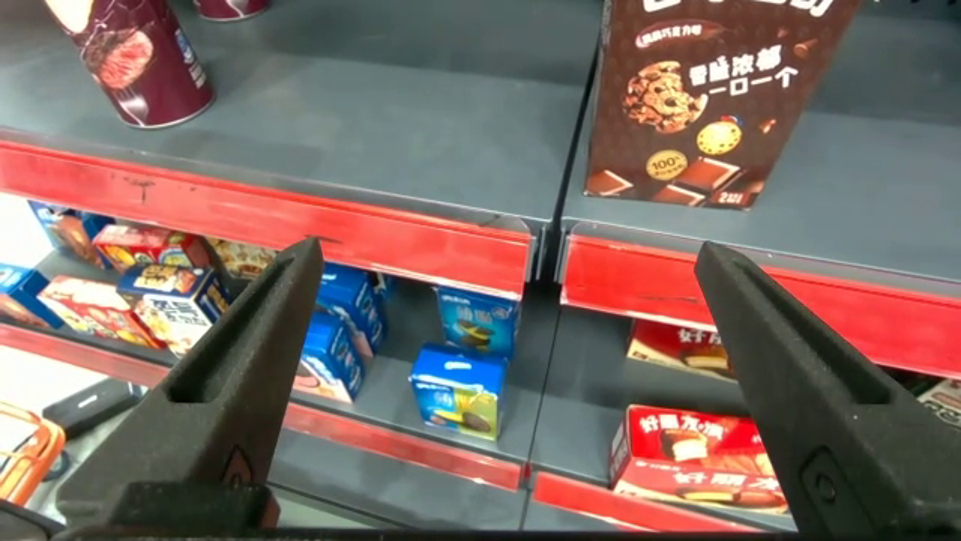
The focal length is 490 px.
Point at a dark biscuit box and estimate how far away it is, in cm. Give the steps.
Position in the image: (712, 65)
Opposite edges: (599, 84), (803, 106)
Apparent size = √((803 − 599)² + (106 − 84)²) = 205 px
Real size ≈ 9.7 cm
Distance = focal length × real size ÷ apparent size = 490 × 9.7 ÷ 205 = 23.2 cm
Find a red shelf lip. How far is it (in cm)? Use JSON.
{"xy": [469, 256], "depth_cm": 29.1}
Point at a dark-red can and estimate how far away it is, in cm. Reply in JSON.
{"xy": [138, 54], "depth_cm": 31.3}
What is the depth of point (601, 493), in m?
0.58
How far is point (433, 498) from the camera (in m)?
0.72
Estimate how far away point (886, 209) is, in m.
0.28
